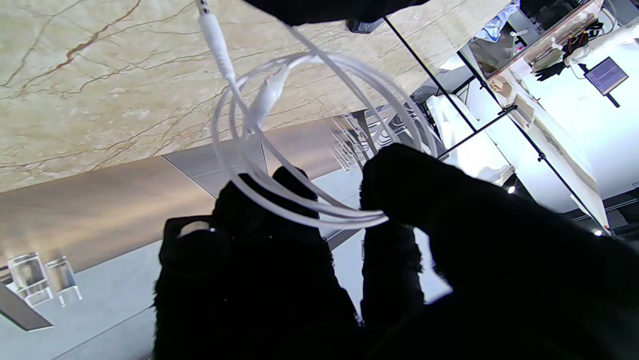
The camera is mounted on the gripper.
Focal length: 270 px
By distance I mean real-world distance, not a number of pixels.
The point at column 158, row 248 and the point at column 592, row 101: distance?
3830 mm
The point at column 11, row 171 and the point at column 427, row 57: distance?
856 mm
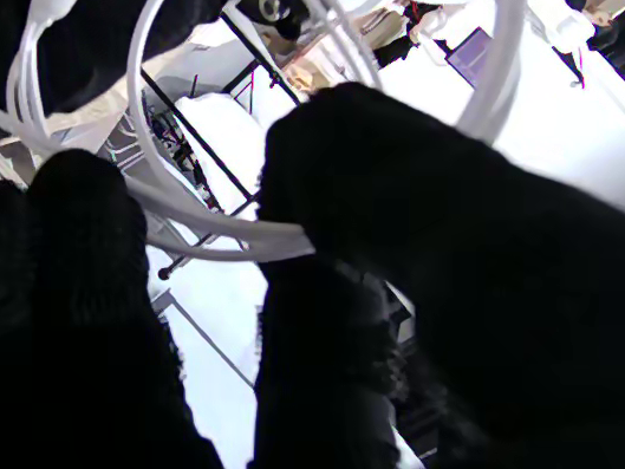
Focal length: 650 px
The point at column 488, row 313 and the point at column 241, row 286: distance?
1247 mm
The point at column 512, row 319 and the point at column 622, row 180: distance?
4814 mm
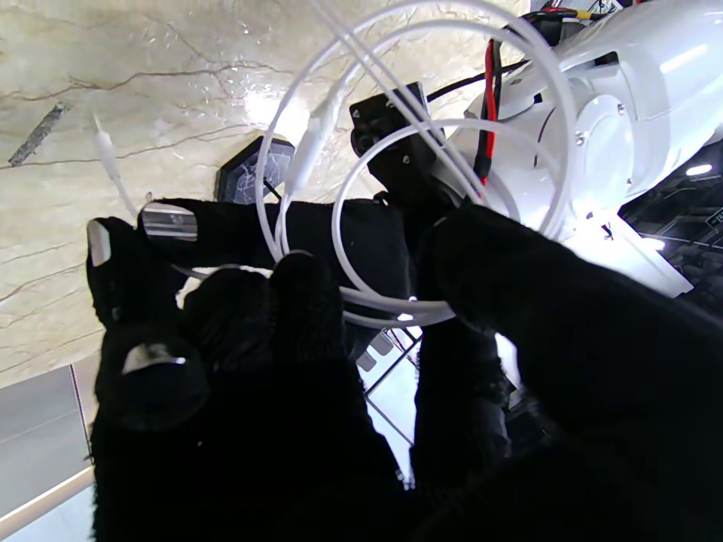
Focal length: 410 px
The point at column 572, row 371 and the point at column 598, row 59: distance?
244 mm
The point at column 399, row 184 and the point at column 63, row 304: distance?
357 mm
